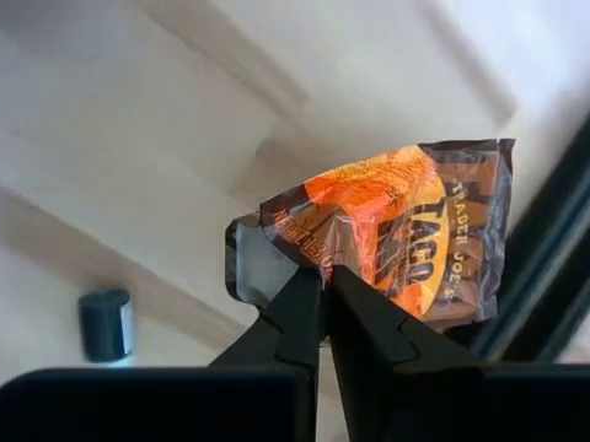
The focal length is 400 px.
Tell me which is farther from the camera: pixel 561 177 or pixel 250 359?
pixel 561 177

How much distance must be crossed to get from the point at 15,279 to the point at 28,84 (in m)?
0.071

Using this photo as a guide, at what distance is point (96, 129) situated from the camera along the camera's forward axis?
148mm

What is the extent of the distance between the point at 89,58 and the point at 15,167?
0.047m

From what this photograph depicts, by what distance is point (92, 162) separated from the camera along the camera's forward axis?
0.150m

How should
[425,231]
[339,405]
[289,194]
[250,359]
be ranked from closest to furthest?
[250,359] < [289,194] < [425,231] < [339,405]

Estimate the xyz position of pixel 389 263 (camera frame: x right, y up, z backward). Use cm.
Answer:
(2.9, -1.3, -12.3)

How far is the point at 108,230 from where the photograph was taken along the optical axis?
156 millimetres

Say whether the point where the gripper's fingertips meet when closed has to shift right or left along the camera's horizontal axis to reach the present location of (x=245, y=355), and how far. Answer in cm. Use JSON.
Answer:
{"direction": "left", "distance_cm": 1.8}

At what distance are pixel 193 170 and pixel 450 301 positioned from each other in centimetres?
11.1

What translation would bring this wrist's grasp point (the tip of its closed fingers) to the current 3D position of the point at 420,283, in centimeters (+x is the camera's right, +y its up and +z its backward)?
(3.2, -0.2, -2.4)

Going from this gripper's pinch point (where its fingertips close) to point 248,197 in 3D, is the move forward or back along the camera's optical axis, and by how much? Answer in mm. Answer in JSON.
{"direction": "forward", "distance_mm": 64}

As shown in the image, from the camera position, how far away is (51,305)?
0.503 ft

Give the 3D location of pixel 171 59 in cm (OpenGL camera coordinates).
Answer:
(-4.7, 6.2, -15.3)

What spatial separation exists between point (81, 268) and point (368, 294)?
0.397ft

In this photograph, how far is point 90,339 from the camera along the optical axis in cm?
14.8

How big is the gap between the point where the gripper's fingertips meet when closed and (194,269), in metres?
0.081

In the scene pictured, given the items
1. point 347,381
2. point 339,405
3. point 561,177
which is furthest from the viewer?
point 561,177

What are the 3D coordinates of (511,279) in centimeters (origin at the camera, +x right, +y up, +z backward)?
(12.3, -3.3, -22.7)

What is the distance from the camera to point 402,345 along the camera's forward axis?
0.063m

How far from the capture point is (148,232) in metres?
0.161

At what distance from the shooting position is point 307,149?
0.179m

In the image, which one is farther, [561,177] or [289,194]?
[561,177]

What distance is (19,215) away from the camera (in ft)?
0.473

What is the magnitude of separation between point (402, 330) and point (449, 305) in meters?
0.083

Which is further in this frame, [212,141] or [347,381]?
[212,141]
